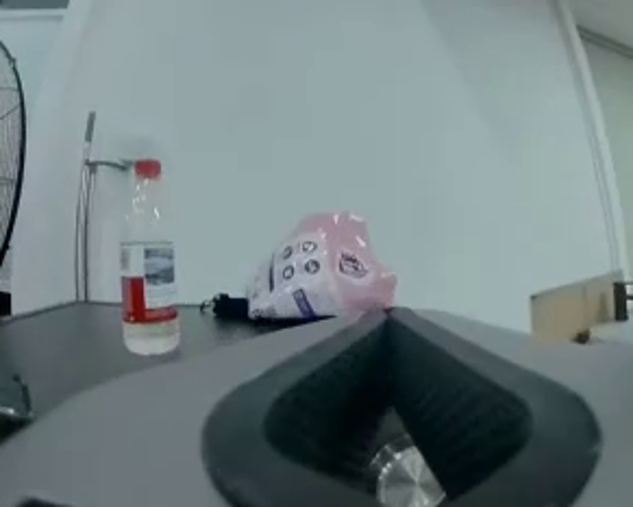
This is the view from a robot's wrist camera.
### which of point <229, 249> and point <612, 275> does the camera see from farther away
Point <612, 275>.

### Is point <531, 294> or is point <162, 99> the farther one from the camera?
Point <531, 294>.

### For the log: distance between point <562, 9> and point <185, 270> in centimeters?
~213.6 cm.

